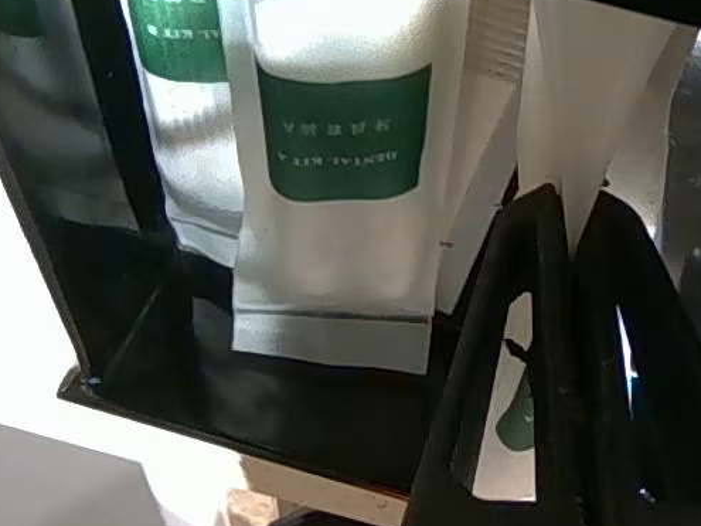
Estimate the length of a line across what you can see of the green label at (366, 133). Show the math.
Actual size ≈ 2.5 cm
Edge pixels: (265, 134), (424, 133)
Size in the image = √((424 - 265)² + (134 - 133)²) = 159 px
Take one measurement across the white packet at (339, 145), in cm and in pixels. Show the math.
Actual size ≈ 3.4 cm
Edge pixels: (238, 135), (451, 156)
Size in the image = √((451 - 238)² + (156 - 135)²) = 214 px
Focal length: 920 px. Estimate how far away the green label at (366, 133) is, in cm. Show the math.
Depth = focal length · actual size / size in the image = 920 · 2.5 / 159 = 14.5 cm
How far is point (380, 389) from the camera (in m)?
0.202
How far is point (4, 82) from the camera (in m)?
0.139
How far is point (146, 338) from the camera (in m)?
0.200
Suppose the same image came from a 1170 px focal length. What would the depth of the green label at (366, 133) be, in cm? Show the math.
Depth = focal length · actual size / size in the image = 1170 · 2.5 / 159 = 18.4 cm
